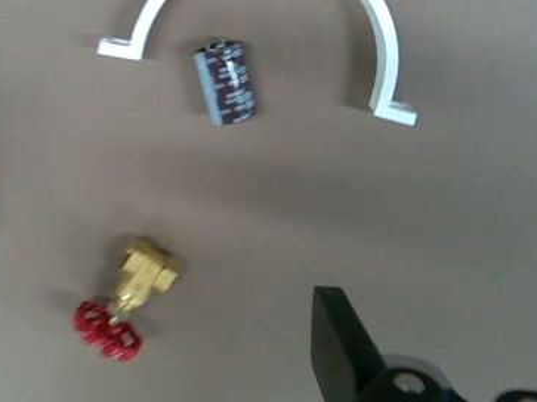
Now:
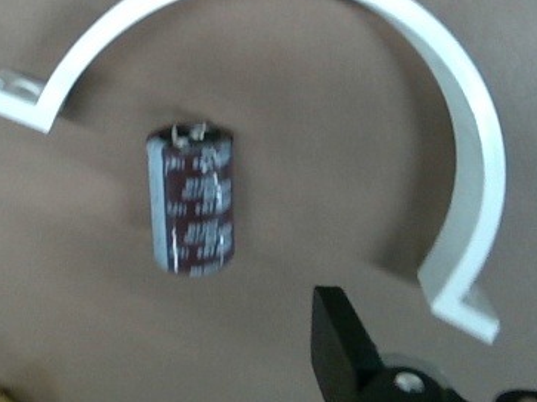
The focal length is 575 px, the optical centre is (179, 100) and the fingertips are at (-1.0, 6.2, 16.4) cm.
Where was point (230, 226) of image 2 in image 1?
[251, 93]
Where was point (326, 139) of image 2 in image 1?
[295, 35]
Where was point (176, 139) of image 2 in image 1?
[210, 49]
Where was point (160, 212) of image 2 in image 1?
[209, 92]
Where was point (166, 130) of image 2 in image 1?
[203, 48]
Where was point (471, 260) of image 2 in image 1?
[389, 79]
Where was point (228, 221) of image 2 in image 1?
[250, 89]
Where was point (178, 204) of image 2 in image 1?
[218, 83]
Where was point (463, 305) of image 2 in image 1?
[391, 106]
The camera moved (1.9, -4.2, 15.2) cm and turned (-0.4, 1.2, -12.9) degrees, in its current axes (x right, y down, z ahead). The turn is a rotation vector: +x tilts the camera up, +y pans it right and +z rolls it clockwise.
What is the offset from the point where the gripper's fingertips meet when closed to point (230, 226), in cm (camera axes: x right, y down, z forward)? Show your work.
Same point in image 1: (251, 93)
Lens distortion: small
Corrected for the turn = (251, 93) rotated by (0.4, -1.2, 12.9) degrees = (239, 104)
Disparity in y = 104 - 226 = -122 px
Pixels from centre = 104 - 100 = 4 px
Depth = (focal length · move down - pixels from centre · move ahead) / disparity = (575 · (-4.2) - 4 · 15.2) / (-122) = (-2415 - 60.8) / (-122) = -2475.8 / (-122) = 20.3 cm
Right of the camera = (x - centre x) · depth / focal length = (230 - 179) · 20.3 / 575 = 1.8 cm
Down from the camera = (y - centre y) · depth / focal length = (226 - 100) · 20.3 / 575 = 4.4 cm
Offset = (right, down, depth) - fingertips = (1.8, 4.4, 20.3) - (-1.0, 6.2, 16.4) = (2.8, -1.8, 3.9) cm
Between the fingers? no
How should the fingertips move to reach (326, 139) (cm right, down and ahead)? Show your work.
Same point in image 1: (295, 35)
Lens distortion: small
Corrected for the turn = (295, 35) rotated by (0.4, -1.2, 12.9) degrees = (295, 57)
Disparity in y = 57 - 139 = -82 px
Pixels from centre = 57 - 100 = -43 px
Depth = (focal length · move down - pixels from centre · move ahead) / disparity = (575 · (-4.2) - (-43) · 15.2) / (-82) = (-2415 - (-653.6)) / (-82) = -1761.4 / (-82) = 21.5 cm
Right of the camera = (x - centre x) · depth / focal length = (326 - 179) · 21.5 / 575 = 5.5 cm
Down from the camera = (y - centre y) · depth / focal length = (139 - 100) · 21.5 / 575 = 1.5 cm
Offset = (right, down, depth) - fingertips = (5.5, 1.5, 21.5) - (-1.0, 6.2, 16.4) = (6.5, -4.7, 5.1) cm
Between the fingers? no
